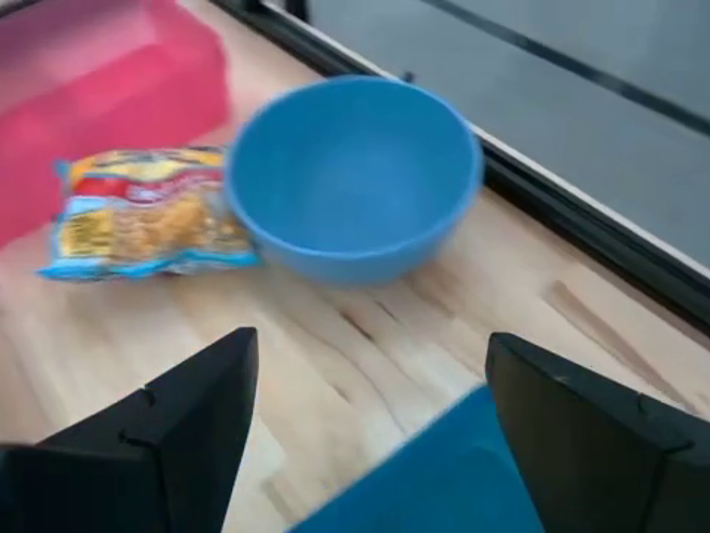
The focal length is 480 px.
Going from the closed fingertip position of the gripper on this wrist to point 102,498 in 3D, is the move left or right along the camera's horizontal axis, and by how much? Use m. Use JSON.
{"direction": "left", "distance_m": 0.029}

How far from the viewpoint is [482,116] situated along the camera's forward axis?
1732 millimetres

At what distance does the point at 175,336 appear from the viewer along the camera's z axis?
304 mm

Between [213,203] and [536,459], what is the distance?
10.20 inches

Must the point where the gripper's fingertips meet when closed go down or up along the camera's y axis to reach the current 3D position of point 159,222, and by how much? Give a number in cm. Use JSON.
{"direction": "up", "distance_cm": 4.7}

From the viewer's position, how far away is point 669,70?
6.013ft

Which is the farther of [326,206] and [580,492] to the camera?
[326,206]

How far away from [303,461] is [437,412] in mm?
78

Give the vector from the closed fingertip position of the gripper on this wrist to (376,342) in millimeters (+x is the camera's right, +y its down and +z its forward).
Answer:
(8, 28, 188)

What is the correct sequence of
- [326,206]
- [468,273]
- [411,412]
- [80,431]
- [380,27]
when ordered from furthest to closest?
[380,27] → [326,206] → [468,273] → [411,412] → [80,431]

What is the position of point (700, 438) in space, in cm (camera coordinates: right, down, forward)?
(4.3, 2.2, 6.3)

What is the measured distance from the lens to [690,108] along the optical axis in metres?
1.702

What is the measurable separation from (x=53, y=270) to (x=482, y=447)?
26.8 centimetres

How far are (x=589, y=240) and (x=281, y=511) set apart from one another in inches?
9.80

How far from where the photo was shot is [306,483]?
0.828 ft

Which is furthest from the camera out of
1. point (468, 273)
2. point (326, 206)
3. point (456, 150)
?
point (326, 206)

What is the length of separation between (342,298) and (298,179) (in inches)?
3.66

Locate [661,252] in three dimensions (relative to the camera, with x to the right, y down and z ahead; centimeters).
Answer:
(19.0, -0.9, 30.8)

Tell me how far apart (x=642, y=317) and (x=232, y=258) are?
25.4cm

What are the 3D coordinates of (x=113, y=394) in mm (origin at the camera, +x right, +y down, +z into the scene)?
(-146, 77, 283)

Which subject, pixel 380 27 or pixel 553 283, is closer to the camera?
pixel 553 283

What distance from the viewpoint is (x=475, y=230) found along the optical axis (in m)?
0.343

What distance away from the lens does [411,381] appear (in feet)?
0.928

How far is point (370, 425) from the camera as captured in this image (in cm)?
26.9

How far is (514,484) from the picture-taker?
250 mm

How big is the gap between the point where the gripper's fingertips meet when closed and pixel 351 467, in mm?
172

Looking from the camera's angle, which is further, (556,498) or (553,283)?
(553,283)
